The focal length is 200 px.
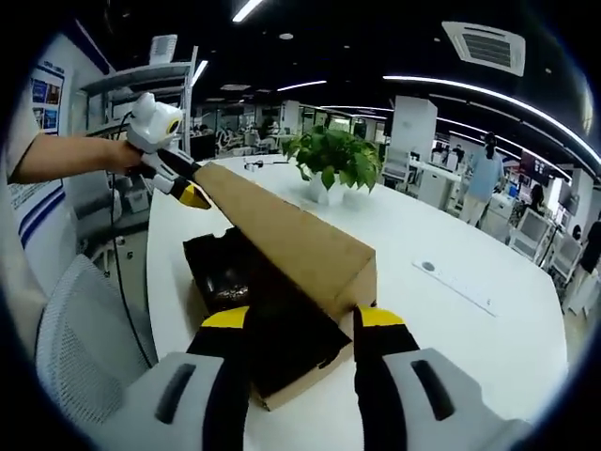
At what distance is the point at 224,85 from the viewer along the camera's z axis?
4.87m

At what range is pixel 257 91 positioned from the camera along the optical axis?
540.3cm

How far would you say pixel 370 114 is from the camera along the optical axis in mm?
5283

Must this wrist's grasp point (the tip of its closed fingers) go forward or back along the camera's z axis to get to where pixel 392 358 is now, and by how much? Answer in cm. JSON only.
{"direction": "back", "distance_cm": 7.1}

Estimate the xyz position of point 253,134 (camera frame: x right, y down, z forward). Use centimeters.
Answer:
(-146.5, -264.6, 547.9)

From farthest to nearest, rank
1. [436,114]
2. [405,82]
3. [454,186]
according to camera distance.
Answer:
[436,114] → [405,82] → [454,186]

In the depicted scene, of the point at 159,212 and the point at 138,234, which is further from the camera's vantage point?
the point at 138,234

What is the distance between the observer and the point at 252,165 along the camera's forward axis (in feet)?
3.82

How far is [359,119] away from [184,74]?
5.28m

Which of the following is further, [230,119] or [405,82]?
[230,119]

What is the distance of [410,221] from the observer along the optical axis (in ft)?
2.26

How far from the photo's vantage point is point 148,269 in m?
0.35

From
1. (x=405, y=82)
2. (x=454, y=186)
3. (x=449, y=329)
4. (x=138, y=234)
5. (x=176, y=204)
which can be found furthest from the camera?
(x=405, y=82)

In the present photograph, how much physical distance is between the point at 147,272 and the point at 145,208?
2.14 meters

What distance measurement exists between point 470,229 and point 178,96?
13.784ft

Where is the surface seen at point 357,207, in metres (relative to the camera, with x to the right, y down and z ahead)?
(0.221, -0.059, 0.764)

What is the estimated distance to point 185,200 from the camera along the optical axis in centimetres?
23.0

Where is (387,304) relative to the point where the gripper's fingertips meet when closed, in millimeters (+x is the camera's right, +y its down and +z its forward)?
(154, 104, 204)

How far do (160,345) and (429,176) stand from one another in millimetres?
3342

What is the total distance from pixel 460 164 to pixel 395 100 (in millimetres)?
2609

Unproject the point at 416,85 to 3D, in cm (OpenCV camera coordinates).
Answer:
(288.9, -342.1, 346.8)

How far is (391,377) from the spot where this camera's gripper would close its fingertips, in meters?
0.08

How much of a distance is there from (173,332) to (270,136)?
19.722ft

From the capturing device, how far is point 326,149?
2.011 ft

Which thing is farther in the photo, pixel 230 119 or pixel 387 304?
pixel 230 119

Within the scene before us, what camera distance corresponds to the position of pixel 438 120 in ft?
15.16

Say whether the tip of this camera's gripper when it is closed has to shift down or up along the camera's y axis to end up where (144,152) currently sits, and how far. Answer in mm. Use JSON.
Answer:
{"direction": "up", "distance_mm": 155}
